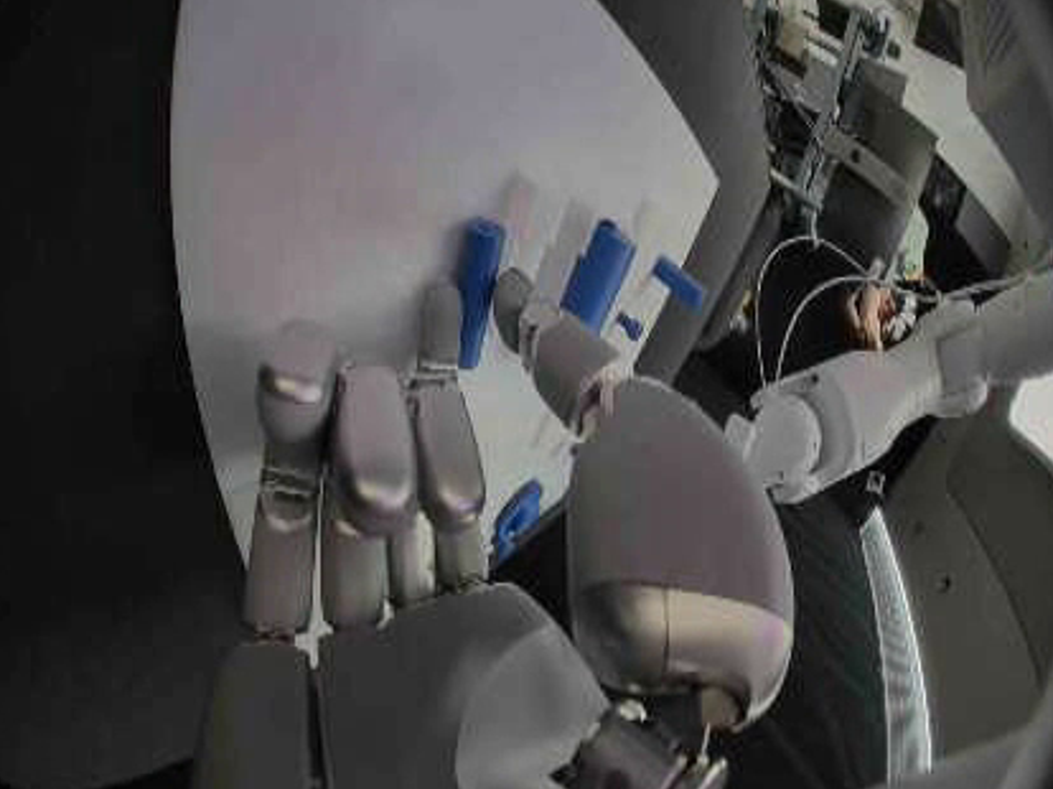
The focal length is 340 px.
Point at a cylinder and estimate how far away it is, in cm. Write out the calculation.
Pixel: (593, 271)
Endpoints: (575, 265), (621, 286)
Span in the image = sqrt((621 - 575)**2 + (286 - 265)**2) = 51 px
True span ~ 2.4 cm
Distance = focal length * true span / span in the image = 340 * 2.4 / 51 = 16.0 cm
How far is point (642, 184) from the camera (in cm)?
18.0
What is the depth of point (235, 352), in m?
0.089
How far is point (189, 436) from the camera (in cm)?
9.3
